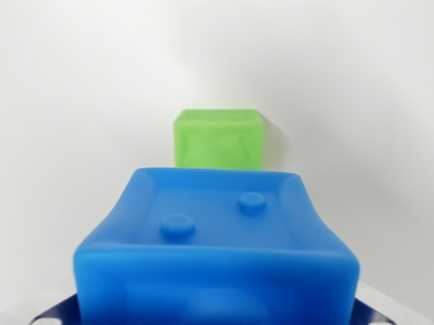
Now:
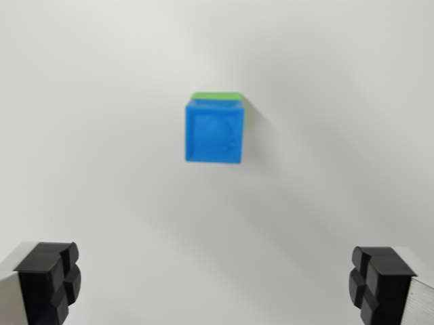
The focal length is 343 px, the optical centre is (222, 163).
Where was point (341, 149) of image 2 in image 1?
[420, 200]
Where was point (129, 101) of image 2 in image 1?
[76, 123]
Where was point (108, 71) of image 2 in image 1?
[38, 75]
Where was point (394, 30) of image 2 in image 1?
out of view
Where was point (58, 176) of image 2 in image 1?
out of view
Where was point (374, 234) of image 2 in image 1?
out of view
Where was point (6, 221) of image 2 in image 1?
out of view
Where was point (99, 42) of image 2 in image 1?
[21, 27]
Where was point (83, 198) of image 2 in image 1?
[11, 272]
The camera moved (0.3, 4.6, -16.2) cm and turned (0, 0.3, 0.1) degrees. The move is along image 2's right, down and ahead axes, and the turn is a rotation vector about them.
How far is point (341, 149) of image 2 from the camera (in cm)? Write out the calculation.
Same point in image 1: (420, 200)
Lens distortion: small
Corrected for the turn = (420, 200) rotated by (0, -0.3, -0.1) degrees = (418, 200)
Shift in x = 418 - 341 = 77 px
Pixels from centre = 418 - 222 = 196 px
Depth = (focal length * move right - pixels from centre * move ahead) / shift = (343 * 0.3 - 196 * (-16.2)) / 77 = (102.9 - (-3175.2)) / 77 = 3278.1 / 77 = 42.6 cm
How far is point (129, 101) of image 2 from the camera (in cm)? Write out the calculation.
Same point in image 1: (76, 123)
Lens distortion: small
Corrected for the turn = (76, 123) rotated by (0, -0.3, -0.1) degrees = (74, 123)
Shift in x = 74 - 129 = -55 px
Pixels from centre = 74 - 222 = -148 px
Depth = (focal length * move right - pixels from centre * move ahead) / shift = (343 * 0.3 - (-148) * (-16.2)) / (-55) = (102.9 - 2397.6) / (-55) = -2294.7 / (-55) = 41.7 cm
